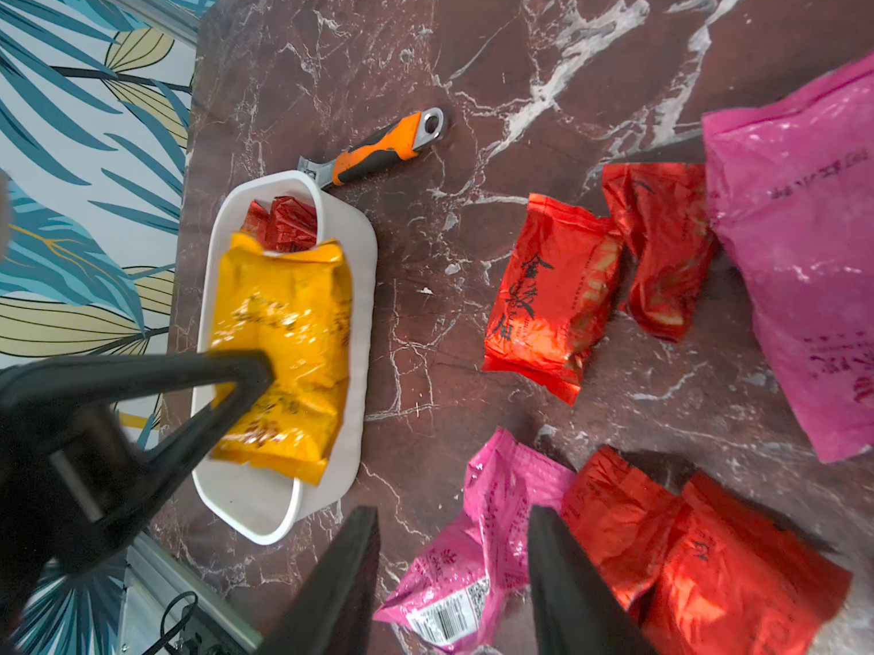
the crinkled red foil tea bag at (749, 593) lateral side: Right
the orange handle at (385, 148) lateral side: Left
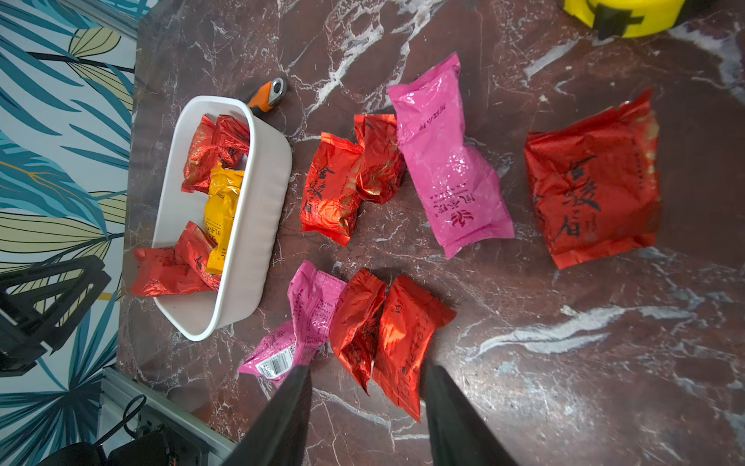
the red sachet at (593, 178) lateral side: Right
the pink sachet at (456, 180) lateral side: Right
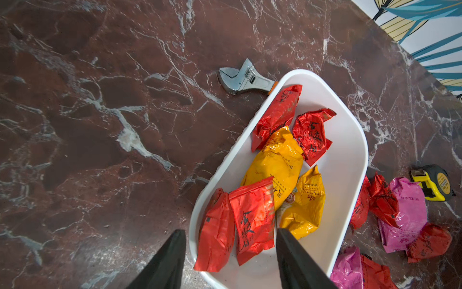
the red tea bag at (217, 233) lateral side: Left
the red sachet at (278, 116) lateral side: Right
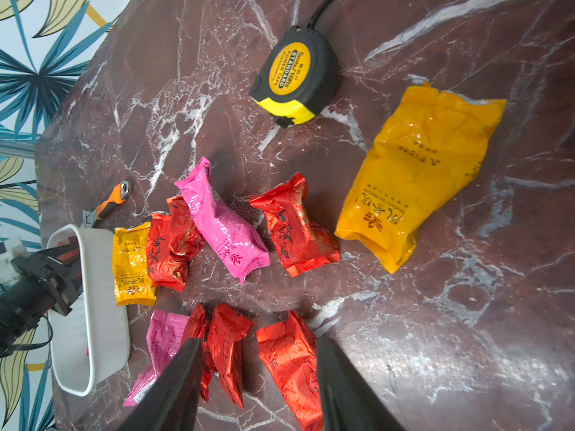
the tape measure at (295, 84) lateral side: Right
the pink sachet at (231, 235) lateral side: Left
